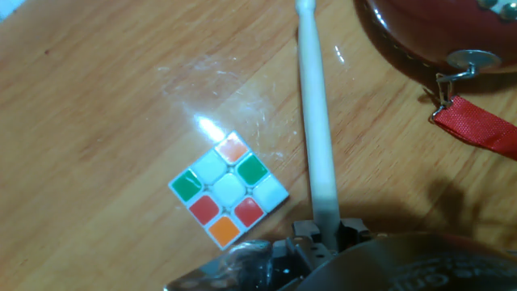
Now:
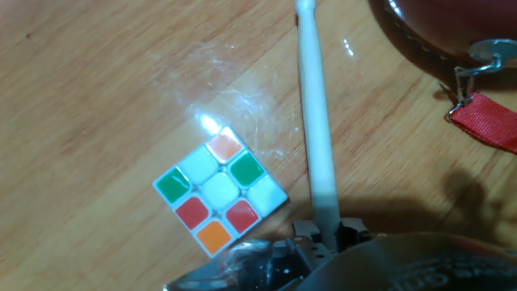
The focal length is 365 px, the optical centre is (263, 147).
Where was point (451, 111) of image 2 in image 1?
[434, 114]
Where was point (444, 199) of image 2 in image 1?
[429, 194]
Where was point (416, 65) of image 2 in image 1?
[402, 73]
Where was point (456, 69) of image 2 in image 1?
[437, 75]
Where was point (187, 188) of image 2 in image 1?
[199, 188]
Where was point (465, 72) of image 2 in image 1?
[445, 78]
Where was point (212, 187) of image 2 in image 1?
[221, 186]
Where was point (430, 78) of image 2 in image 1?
[415, 84]
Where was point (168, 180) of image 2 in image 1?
[182, 181]
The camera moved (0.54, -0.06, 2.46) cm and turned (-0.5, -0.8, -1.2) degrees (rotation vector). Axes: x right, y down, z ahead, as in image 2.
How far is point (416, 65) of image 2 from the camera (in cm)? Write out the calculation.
Same point in image 1: (402, 73)
Lens distortion: small
Corrected for the turn = (402, 73) rotated by (0.5, 0.8, 1.2) degrees = (410, 72)
Shift in y = 72 − 65 = 7 px, too small to triangulate
Estimated depth ≈ 26.5 cm
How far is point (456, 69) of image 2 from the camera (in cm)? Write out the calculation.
Same point in image 1: (437, 75)
Lens distortion: small
Corrected for the turn = (437, 75) rotated by (0.5, 0.8, 1.2) degrees = (445, 75)
Shift in x = 445 − 456 = -11 px
Pixels from centre = 445 − 263 = 182 px
Depth = (focal length × move right − pixels from centre × move ahead) ÷ shift = (365 × 0.54 − 182 × 2.46) ÷ (-11) = (197.1 − 447.72) ÷ (-11) = -250.62 ÷ (-11) = 22.8 cm
